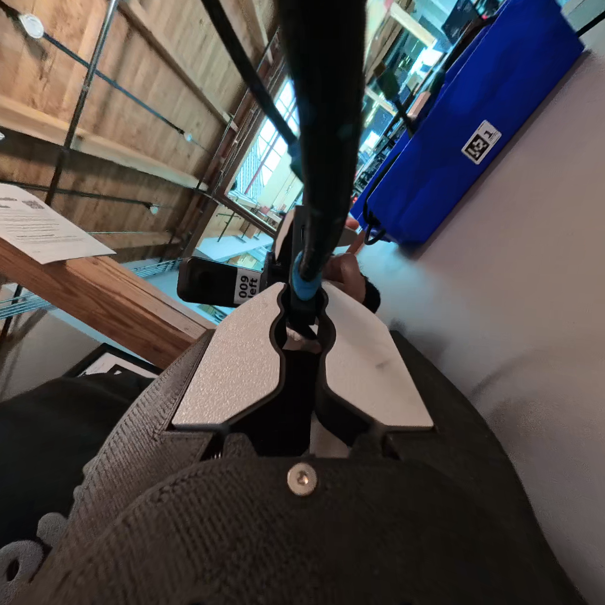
1. Which is nearer to us in this shot, the spot at pixel <123, 198> or the spot at pixel <540, 175>?
the spot at pixel <540, 175>
2. Quick sanity check: the spot at pixel <252, 0> more than 600 centimetres out from the camera? (Y/N)
N
3. The spot at pixel <279, 371> and the spot at pixel <326, 349>: distance?
approx. 3.2 centimetres
4. How much more distant than the spot at pixel <326, 349> is the spot at pixel <90, 28>?
approx. 208.2 centimetres
5. What's the distance to the spot at pixel <279, 371> from the camera position?
approx. 7.8 centimetres
6. Estimate the real-world distance between the spot at pixel <252, 0> and the spot at pixel <123, 198>.
approx. 305.3 centimetres
